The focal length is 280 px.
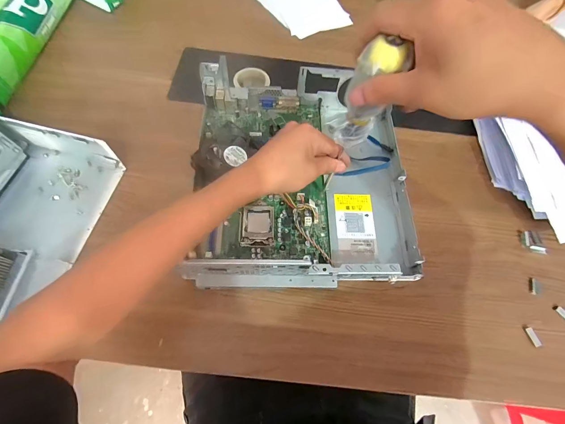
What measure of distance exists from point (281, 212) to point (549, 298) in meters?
0.407

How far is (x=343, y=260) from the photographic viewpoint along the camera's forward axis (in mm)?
408

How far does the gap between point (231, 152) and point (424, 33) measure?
0.921 ft

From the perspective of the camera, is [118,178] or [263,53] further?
[263,53]

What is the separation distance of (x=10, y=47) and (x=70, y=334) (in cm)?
54.2

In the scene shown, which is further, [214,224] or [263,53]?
[263,53]

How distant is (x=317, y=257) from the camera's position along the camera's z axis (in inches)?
15.81

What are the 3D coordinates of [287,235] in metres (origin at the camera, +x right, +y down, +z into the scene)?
(0.007, 0.033, 0.411)

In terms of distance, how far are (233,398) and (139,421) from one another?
71.7 cm

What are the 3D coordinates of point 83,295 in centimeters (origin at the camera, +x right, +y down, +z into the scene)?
(-16.0, 6.7, 22.6)

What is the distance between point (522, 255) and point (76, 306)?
574 mm

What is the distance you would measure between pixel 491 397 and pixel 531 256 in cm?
22.0

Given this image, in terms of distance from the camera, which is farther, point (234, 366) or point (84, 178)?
point (84, 178)

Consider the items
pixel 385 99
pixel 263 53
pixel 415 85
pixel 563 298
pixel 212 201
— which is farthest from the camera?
pixel 263 53

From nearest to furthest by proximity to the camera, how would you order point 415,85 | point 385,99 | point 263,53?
point 415,85 → point 385,99 → point 263,53

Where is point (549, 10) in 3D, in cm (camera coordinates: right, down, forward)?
(52.8, -39.9, 55.8)

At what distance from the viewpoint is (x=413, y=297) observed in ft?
1.301

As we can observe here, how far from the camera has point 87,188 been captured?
42.9cm

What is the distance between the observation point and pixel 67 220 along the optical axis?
405mm

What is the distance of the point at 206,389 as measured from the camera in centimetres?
46.5

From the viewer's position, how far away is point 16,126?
406mm

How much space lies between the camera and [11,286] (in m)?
0.364

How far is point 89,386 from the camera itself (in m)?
0.893
